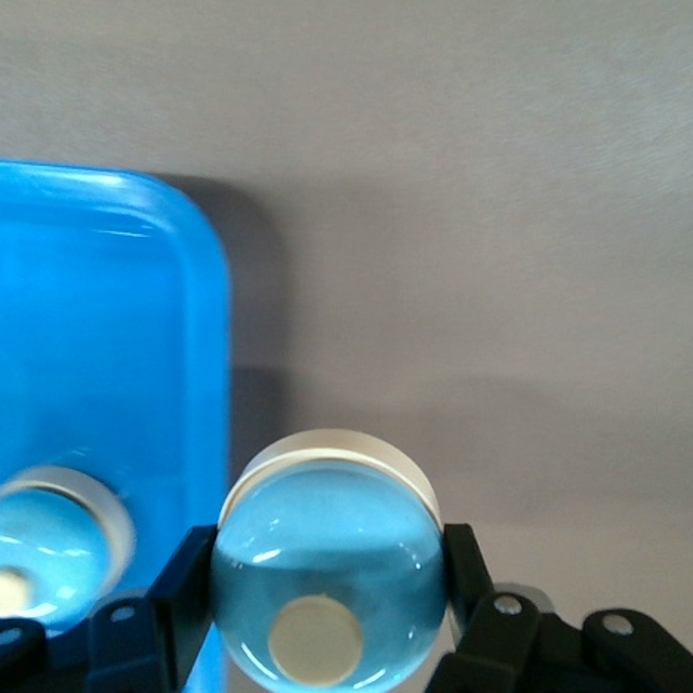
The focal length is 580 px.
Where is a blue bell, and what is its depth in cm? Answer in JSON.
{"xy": [329, 576], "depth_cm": 11.8}
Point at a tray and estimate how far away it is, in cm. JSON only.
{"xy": [54, 354], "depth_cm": 23.4}
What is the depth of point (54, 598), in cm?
22.3
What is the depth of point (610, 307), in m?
0.216
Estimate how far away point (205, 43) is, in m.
0.200
